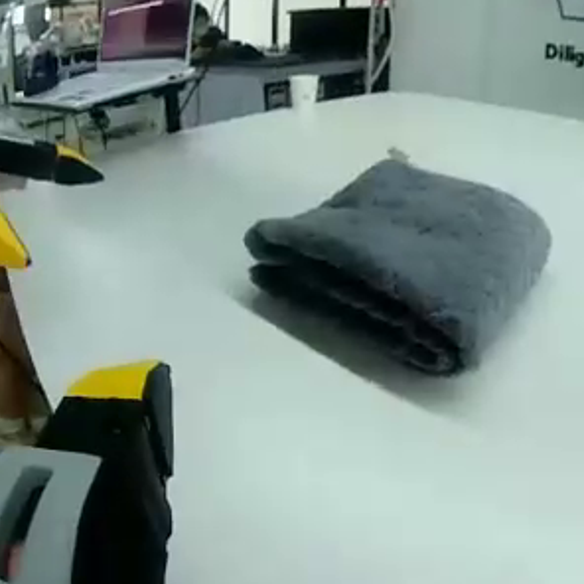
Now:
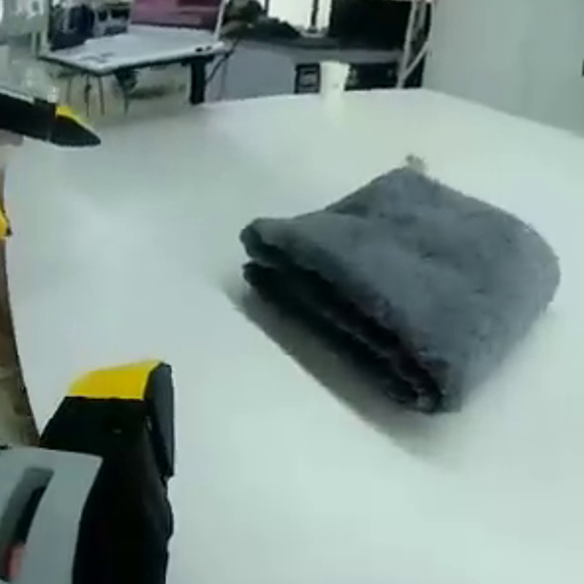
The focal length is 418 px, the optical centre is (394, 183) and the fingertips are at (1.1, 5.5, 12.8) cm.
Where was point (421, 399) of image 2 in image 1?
[440, 360]
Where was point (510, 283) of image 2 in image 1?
[505, 244]
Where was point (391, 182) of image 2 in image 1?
[378, 173]
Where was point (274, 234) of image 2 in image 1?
[277, 233]
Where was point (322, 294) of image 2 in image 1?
[331, 278]
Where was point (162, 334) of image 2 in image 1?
[177, 342]
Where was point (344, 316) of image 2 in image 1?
[354, 294]
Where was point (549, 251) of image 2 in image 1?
[536, 217]
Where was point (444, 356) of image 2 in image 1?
[455, 314]
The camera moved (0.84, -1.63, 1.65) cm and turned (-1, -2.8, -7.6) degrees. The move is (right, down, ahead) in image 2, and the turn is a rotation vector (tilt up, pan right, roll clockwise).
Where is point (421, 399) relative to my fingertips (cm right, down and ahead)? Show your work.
In image 1: (440, 360)
Lens distortion: too large to triangulate
Depth by eye ≈ 19.8 cm
Right of the camera ≈ 1.4 cm
Down from the camera ≈ 11.3 cm
Offset = (right, down, depth) - fingertips = (1.4, 11.3, 19.8) - (1.1, 5.5, 12.8) = (0.3, 5.8, 7.0) cm
Between the fingers? no
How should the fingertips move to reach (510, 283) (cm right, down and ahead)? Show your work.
In image 1: (505, 244)
Lens distortion: small
Corrected for the turn = (505, 244) rotated by (1, 2.8, 7.6) degrees = (518, 253)
Shift in y = 253 - 283 = -30 px
Pixels from centre = 253 - 183 = 70 px
Depth = (focal length * move down - pixels from centre * move ahead) / shift = (418 * (-1.63) - 70 * 1.65) / (-30) = (-681.34 - 115.5) / (-30) = -796.84 / (-30) = 26.6 cm
Right of the camera ≈ 7.7 cm
Down from the camera ≈ 6.7 cm
Offset = (right, down, depth) - fingertips = (7.7, 6.7, 26.6) - (1.1, 5.5, 12.8) = (6.6, 1.2, 13.8) cm
Between the fingers? no
